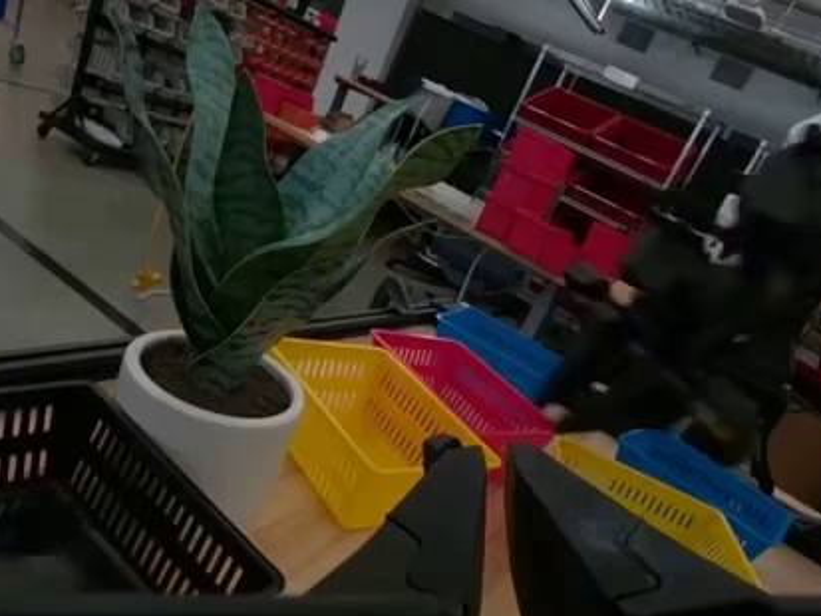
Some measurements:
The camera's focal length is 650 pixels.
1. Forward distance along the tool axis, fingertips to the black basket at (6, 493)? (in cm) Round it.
16 centimeters.
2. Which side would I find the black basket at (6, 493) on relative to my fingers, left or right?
left
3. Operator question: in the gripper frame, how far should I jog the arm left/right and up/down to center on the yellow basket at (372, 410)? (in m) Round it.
You'd move 0.07 meters to the left and 0.16 meters down.
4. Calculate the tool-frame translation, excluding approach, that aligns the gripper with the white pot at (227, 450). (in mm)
The in-plane displacement from the gripper axis to the white pot at (227, 450) amounts to 111 millimeters to the left and 85 millimeters down.
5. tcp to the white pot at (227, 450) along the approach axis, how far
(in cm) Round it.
About 17 centimeters.
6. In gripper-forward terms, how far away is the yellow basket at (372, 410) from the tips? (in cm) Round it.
That'd be 38 centimeters.
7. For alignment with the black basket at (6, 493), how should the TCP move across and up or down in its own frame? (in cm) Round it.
The sideways and vertical offset from the gripper's axis to the black basket at (6, 493) is 21 centimeters to the left and 10 centimeters down.
